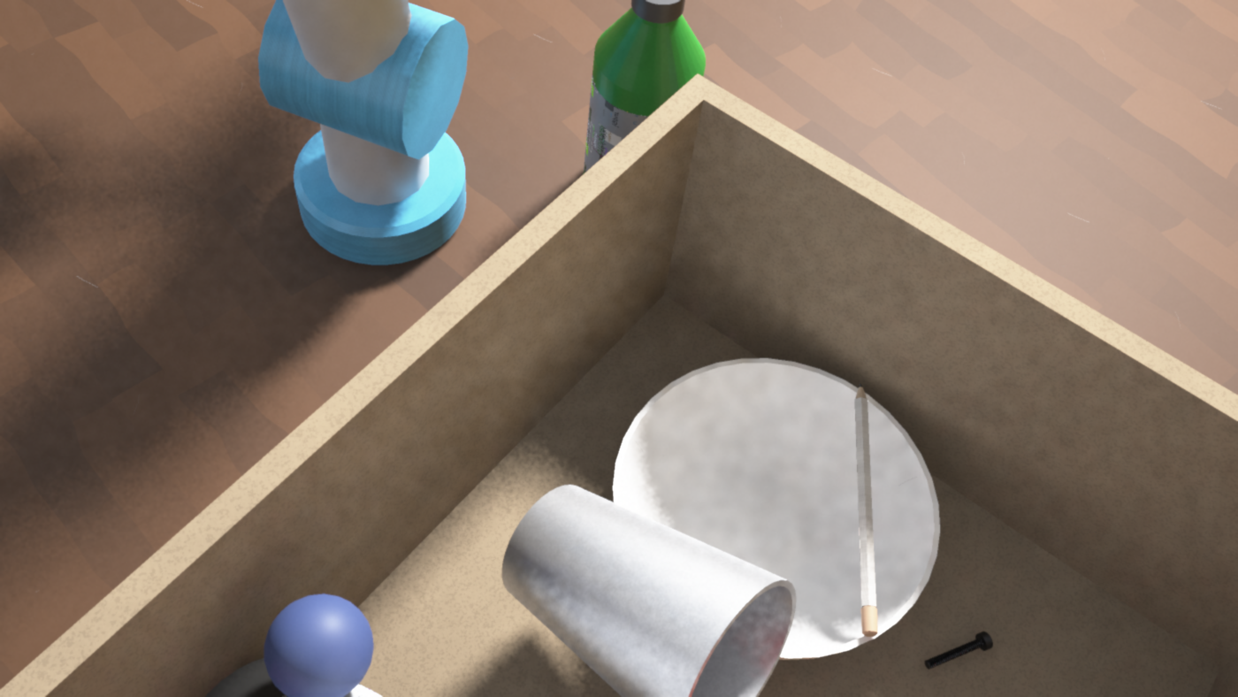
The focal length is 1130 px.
Answer this for the image: the bowl seen at [786, 489] closer to the camera than the cup seen at [647, 600]? Write 1 for yes and 0 for no. 0
Find the depth of the pencil seen at [865, 517]. Give it in inches. Leave out the unit. 23
Need to know if the bolt seen at [959, 651] is further from the camera than the spot at pixel [137, 75]. Write 1 for yes and 0 for no. 0
Not the pixel distance, the real one: how far is the bowl seen at [786, 489] from the pencil seen at [865, 517]? Give it in inches. Leave out the unit. 3
The bolt seen at [959, 651] to the spot at pixel [779, 398], how far? Give it in inches. Leave out the unit. 6
